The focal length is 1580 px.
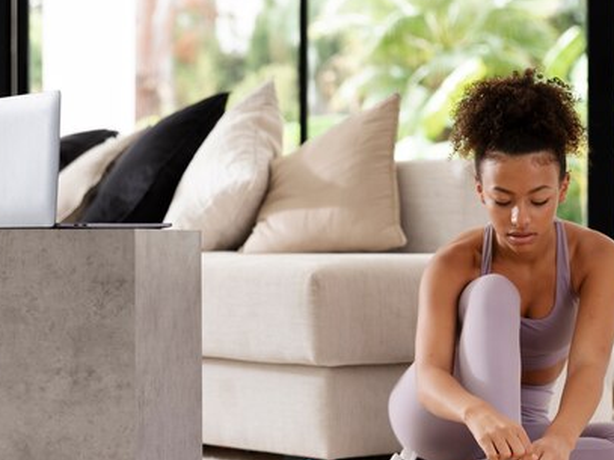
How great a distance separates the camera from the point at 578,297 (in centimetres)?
305

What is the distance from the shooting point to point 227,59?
6.65 m

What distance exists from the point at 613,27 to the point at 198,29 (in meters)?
1.76

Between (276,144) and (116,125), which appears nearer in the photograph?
(276,144)

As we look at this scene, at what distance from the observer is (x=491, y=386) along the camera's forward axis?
2844mm

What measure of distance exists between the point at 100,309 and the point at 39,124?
0.32 metres

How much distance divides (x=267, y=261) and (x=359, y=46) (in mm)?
3009

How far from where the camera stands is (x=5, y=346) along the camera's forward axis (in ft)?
8.26

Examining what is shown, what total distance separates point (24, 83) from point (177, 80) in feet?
2.53

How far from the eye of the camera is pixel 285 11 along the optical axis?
260 inches

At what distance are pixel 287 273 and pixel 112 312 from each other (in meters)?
1.12

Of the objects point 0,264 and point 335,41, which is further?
point 335,41

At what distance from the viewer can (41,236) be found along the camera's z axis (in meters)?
2.51

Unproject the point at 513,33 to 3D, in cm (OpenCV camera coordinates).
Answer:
(83, -78, 636)

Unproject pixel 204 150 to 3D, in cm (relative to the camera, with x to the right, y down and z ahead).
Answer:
(-29, -23, 450)

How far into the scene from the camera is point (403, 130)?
6.44 m

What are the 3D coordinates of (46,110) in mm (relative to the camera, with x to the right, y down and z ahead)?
(-419, -191, 2523)

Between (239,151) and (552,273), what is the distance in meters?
1.50

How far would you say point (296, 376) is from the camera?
3.61 m

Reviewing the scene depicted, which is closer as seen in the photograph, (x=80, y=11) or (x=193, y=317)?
(x=193, y=317)

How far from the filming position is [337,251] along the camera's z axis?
408 cm

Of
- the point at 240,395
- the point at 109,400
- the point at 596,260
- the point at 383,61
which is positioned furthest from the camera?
the point at 383,61

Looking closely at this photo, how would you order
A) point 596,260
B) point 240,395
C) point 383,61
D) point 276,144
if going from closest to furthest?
point 596,260
point 240,395
point 276,144
point 383,61
